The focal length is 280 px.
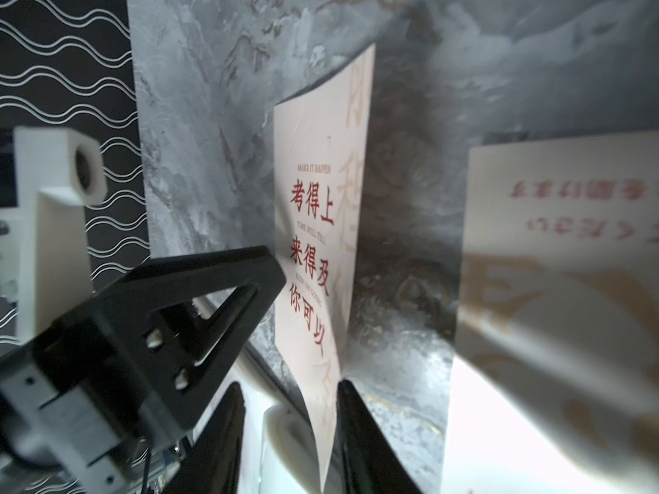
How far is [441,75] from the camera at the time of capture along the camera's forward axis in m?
0.093

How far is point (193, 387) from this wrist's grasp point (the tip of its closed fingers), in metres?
0.051

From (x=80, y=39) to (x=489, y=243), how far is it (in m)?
0.549

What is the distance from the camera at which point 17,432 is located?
0.319 feet

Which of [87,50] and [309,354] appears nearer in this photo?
[309,354]

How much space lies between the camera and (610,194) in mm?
74

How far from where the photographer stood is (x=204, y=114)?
0.699 ft

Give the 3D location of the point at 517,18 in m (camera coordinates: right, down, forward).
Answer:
(0.049, -0.056, 0.079)

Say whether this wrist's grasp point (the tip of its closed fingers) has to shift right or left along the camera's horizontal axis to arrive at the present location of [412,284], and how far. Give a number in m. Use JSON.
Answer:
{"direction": "right", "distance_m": 0.044}

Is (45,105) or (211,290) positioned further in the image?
(45,105)

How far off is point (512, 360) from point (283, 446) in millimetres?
130

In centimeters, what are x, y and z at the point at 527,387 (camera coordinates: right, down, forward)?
(5.8, 3.9, 9.2)

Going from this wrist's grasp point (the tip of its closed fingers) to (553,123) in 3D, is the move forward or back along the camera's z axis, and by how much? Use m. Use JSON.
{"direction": "back", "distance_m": 0.017}

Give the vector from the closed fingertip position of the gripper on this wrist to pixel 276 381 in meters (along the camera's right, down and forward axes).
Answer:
(-0.027, 0.042, 0.103)

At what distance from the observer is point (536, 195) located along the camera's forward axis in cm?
8.3

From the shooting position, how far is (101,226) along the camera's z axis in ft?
1.388

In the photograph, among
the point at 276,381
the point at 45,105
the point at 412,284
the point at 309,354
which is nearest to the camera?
the point at 412,284

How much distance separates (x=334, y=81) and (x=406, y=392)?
127 millimetres

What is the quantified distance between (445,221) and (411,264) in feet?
0.064

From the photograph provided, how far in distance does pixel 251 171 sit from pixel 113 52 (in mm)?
408

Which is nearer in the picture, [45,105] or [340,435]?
[340,435]

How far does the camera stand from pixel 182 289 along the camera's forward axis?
11.3 centimetres

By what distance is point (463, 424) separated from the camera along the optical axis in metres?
0.108

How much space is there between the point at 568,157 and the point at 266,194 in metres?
0.137

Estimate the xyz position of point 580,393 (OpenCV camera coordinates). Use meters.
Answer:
(0.066, 0.036, 0.084)

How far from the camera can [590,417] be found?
3.31 inches

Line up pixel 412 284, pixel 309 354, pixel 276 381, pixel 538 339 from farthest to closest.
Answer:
pixel 276 381
pixel 309 354
pixel 412 284
pixel 538 339
